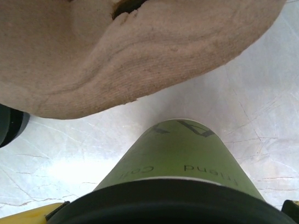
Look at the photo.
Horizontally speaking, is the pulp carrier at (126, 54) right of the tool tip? No
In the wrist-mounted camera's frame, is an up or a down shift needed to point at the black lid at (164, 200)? up
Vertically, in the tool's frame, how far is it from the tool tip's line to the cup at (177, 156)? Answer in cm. 3 up
